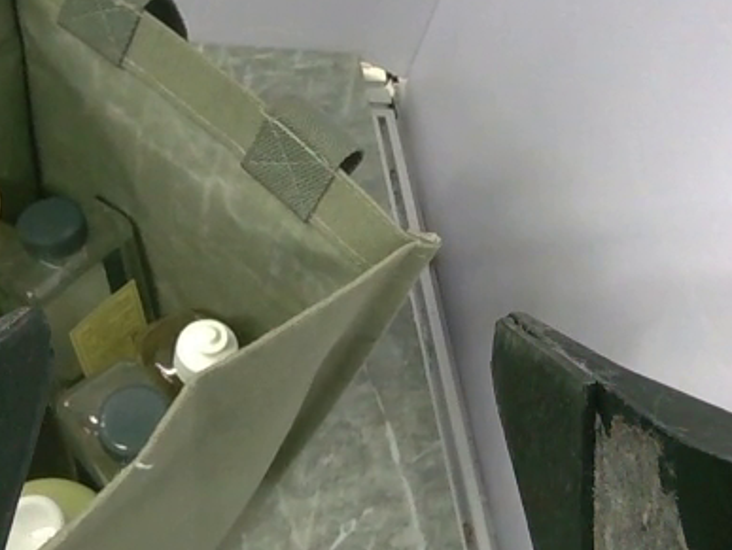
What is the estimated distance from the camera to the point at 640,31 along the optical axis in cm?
42.8

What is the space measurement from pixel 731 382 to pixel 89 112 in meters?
0.34

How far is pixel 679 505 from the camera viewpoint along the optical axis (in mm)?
80

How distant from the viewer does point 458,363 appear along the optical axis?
2.083 ft

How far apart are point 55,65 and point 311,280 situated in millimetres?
168

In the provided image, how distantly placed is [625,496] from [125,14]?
289 millimetres

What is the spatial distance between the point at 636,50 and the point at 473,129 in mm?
203

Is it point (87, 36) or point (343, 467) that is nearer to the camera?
point (87, 36)

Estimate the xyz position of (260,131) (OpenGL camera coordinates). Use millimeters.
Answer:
(-44, 59, -302)

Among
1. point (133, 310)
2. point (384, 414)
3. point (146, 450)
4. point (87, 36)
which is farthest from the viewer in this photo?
point (384, 414)

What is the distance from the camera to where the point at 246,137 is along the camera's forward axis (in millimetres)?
307

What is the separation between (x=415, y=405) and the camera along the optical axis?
0.58m

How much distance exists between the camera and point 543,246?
52.1cm

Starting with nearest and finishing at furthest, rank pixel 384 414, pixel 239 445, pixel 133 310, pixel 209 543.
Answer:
1. pixel 239 445
2. pixel 209 543
3. pixel 133 310
4. pixel 384 414

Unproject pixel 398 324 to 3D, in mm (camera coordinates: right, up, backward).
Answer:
(25, -40, -616)

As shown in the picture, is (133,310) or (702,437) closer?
(702,437)

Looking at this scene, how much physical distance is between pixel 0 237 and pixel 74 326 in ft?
0.21

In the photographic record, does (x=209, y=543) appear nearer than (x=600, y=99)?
Yes

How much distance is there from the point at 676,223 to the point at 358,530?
289mm

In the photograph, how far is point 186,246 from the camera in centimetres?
38.9

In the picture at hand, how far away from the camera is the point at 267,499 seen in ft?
1.69

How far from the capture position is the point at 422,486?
55.0 centimetres

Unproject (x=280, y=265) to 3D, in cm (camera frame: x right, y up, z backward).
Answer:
(-3.9, 0.4, -34.0)
